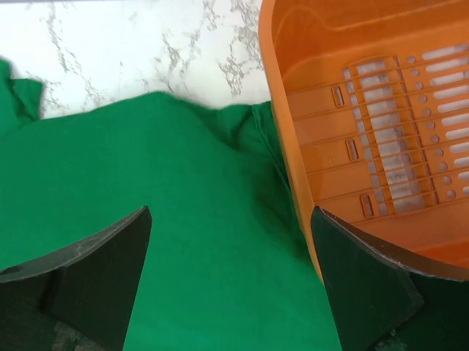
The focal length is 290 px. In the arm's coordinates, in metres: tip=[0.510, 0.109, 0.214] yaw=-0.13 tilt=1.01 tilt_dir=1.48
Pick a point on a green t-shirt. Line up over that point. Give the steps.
Green t-shirt: at (230, 281)
Going straight down, the gripper lands at: (242, 216)
Gap right in the picture ≈ -0.015 m
Gap up in the picture ≈ -0.073 m
Picture right, in the arm's axes = (cos(yaw), sin(yaw)) = (cos(-0.13), sin(-0.13)) = (0.992, -0.130)
Picture up, in the arm's axes = (-sin(yaw), cos(yaw)) = (0.130, 0.992)
Move = gap right × picture right + gap up × picture up = -0.015 × (0.992, -0.130) + (-0.073) × (0.130, 0.992) = (-0.024, -0.070) m
Goal = tip + move = (0.510, 0.109) + (-0.024, -0.070) = (0.486, 0.039) m
Length of the move = √((-0.024)² + (-0.070)²) = 0.074 m
Lined up already (within 0.02 m)? 0.074 ≥ 0.02, so no
